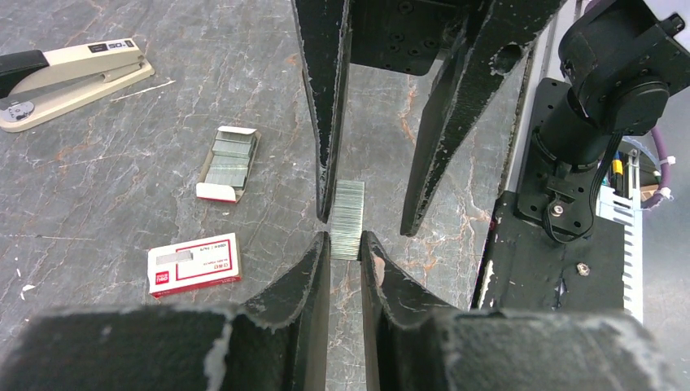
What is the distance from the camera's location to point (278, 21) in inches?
18.01

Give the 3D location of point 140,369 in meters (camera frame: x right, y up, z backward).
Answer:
(-0.018, -0.015, -0.030)

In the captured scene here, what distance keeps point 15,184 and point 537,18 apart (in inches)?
16.70

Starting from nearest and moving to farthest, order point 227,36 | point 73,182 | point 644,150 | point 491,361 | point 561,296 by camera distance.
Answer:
point 491,361
point 561,296
point 73,182
point 644,150
point 227,36

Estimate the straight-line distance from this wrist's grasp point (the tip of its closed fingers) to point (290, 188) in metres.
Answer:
0.19

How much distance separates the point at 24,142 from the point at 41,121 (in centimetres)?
2.6

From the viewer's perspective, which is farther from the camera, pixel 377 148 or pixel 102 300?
pixel 377 148

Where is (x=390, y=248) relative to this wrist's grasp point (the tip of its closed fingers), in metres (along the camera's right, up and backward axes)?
(0.037, -0.026, -0.158)

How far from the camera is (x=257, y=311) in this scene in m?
0.07

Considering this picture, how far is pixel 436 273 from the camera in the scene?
29.8 centimetres

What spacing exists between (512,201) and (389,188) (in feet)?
0.39

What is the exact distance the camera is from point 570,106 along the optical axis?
311 mm

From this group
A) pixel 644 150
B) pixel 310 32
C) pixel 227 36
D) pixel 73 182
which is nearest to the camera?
pixel 310 32

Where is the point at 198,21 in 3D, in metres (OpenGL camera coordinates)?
(-0.195, 0.225, -0.449)

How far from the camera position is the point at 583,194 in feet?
1.09

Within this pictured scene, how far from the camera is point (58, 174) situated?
1.073 ft

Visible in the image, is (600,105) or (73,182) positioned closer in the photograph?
(600,105)

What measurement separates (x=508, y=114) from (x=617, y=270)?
188 millimetres

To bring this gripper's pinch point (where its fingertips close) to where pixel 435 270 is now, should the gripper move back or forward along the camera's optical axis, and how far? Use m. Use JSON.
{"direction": "forward", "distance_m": 0.149}

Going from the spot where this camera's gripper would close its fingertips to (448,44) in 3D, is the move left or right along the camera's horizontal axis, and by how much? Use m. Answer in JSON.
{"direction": "right", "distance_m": 0.043}

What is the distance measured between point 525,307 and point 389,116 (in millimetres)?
226

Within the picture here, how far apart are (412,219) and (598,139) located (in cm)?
26.0

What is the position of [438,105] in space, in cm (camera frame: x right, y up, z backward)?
(3.4, 3.5, -13.5)

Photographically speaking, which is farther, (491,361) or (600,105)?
(600,105)

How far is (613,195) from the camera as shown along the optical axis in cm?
34.5

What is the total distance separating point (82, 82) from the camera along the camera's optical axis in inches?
14.56

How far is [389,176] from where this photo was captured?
34.4 centimetres
